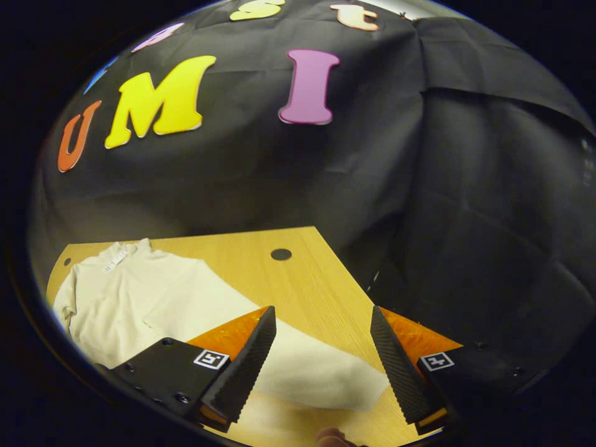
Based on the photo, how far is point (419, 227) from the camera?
2.009 ft

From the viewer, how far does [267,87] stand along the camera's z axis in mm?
471

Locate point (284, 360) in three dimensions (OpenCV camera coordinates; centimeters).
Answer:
(-3.0, 23.6, 23.7)

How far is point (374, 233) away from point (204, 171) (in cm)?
68.2

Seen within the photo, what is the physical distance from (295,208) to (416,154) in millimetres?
511

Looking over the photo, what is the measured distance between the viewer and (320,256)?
1.719 feet

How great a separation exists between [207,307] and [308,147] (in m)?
0.57

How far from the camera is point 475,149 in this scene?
1.258 feet

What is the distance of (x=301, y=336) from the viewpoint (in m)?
0.28

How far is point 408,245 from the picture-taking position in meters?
0.66

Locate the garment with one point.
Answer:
(130, 297)

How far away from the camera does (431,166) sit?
553mm

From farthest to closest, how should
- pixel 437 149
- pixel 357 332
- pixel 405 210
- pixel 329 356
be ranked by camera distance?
pixel 405 210
pixel 437 149
pixel 357 332
pixel 329 356

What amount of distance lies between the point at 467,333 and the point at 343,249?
24.16 inches

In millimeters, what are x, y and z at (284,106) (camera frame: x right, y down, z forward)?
(-56, -404, 511)

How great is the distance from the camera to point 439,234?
534 mm

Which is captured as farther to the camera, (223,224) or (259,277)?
(223,224)

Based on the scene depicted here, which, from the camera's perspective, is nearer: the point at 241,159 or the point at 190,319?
the point at 190,319
